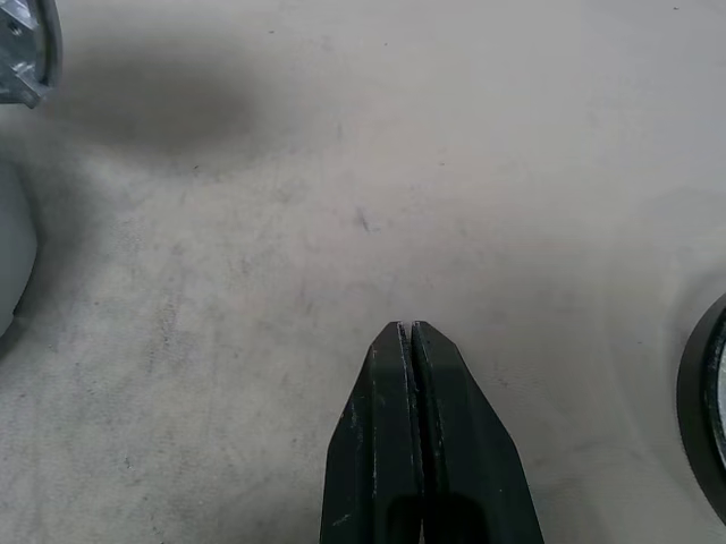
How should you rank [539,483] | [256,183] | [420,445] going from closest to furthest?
[420,445]
[539,483]
[256,183]

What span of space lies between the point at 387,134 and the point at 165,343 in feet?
0.285

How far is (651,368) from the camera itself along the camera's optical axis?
0.352 feet

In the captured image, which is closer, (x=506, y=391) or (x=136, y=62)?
(x=506, y=391)

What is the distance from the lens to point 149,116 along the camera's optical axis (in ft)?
0.450

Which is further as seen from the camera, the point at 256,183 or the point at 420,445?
the point at 256,183

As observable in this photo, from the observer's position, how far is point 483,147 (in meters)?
0.137

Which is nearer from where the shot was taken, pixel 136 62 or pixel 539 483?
pixel 539 483

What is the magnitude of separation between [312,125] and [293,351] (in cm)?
7.2

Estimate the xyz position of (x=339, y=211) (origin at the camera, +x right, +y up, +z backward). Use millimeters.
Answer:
(-5, 17, -125)

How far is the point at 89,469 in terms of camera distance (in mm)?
92

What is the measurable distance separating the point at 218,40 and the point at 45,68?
7.7 cm

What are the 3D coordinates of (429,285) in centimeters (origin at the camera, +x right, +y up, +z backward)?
(1.8, -0.4, -11.6)

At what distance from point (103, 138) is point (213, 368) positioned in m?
0.080

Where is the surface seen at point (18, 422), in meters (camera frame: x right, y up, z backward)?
(-0.073, -0.033, -0.096)

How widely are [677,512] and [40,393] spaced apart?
0.139m

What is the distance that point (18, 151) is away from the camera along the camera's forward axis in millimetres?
128

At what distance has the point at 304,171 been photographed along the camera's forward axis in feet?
0.428

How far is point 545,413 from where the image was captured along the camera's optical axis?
0.101 meters

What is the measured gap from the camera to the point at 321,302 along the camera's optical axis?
4.42 inches

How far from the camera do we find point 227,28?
0.157 metres

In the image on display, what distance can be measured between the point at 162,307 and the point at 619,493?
0.111 m

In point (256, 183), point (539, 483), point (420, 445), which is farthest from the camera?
point (256, 183)
